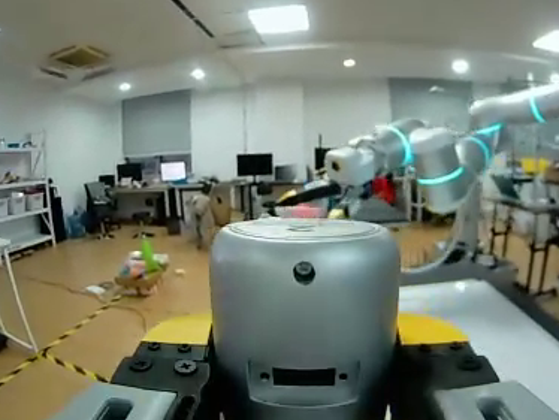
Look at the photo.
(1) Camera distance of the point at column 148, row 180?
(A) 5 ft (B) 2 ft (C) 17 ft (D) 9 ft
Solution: (C)
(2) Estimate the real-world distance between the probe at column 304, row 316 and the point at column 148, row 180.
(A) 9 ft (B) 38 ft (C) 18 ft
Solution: (C)
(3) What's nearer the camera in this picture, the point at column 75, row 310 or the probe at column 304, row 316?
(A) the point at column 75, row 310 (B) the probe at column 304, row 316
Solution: (B)
